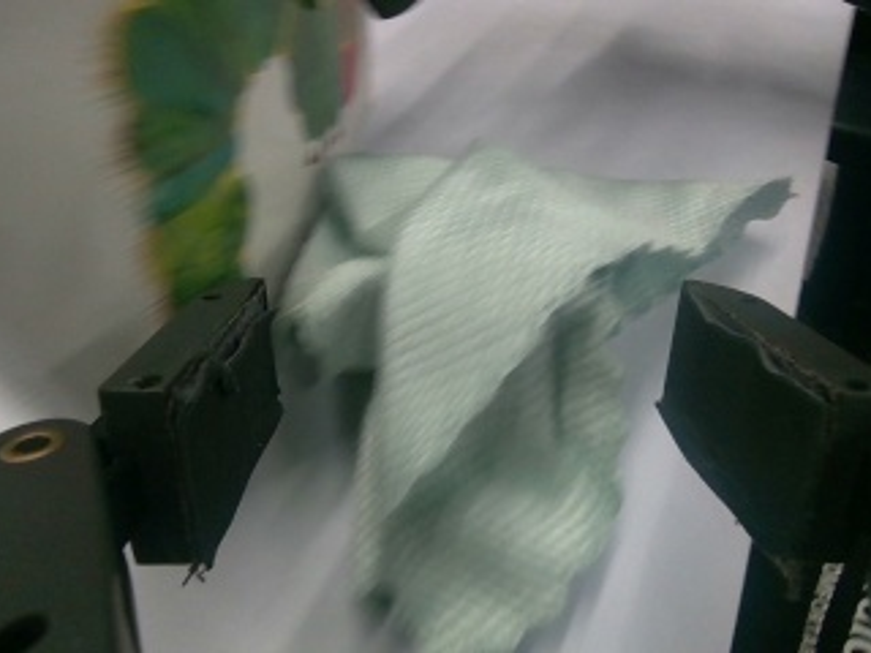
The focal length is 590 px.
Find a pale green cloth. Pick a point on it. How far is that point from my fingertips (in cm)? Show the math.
Where the fingertips would meet: at (486, 366), depth ≈ 11.4 cm
Pale green cloth: at (480, 262), depth ≈ 12.9 cm
Forward = object depth − fingertip depth = 12.9 − 11.4 = 1.5 cm
Right of the fingertips ≈ 0.0 cm
Down from the fingertips ≈ -2.2 cm
Distance = √(forward² + right² + down²) = √(1.5² + 0.0² + (-2.2)²) = 2.7 cm
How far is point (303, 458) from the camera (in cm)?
15.3
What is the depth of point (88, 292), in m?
0.106
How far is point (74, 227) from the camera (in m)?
0.099
